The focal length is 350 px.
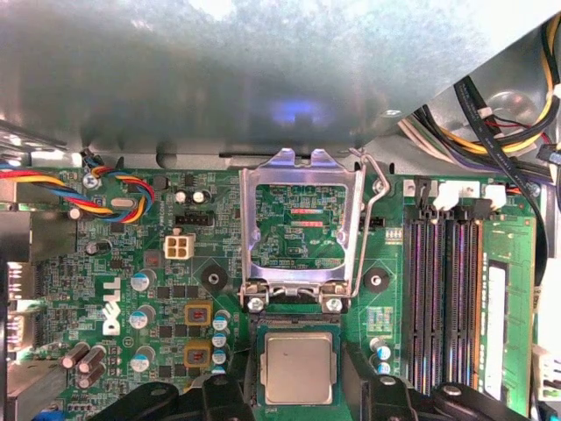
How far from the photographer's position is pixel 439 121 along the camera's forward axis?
16.9 cm

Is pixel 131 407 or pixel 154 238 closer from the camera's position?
pixel 131 407

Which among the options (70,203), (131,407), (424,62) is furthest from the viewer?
(70,203)

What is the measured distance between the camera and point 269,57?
0.061m

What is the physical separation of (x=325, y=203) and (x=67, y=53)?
0.391ft

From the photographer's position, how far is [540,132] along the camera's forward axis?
0.495ft

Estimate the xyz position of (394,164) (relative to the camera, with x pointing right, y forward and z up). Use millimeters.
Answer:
(56, 172, 25)

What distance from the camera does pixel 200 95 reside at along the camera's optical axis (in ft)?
0.269

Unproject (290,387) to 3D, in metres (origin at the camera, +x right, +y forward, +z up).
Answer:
(0.004, 0.154, -0.077)

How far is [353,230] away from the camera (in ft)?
0.461

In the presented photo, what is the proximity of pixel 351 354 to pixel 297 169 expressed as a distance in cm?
7.9

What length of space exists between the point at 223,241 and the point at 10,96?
0.311 ft

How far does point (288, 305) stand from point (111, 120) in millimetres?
105

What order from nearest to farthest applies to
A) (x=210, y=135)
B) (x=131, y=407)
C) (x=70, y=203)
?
(x=131, y=407)
(x=210, y=135)
(x=70, y=203)

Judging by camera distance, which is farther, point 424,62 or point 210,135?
point 210,135

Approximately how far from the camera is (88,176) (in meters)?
0.155

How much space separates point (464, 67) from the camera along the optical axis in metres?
0.063

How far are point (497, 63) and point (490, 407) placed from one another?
0.162m

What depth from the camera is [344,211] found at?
14.4 centimetres

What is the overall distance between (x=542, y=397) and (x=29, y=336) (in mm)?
220

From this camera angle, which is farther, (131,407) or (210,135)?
(210,135)

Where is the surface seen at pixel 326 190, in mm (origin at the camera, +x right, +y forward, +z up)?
(21, 158, 11)

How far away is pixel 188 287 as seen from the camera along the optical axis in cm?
15.9
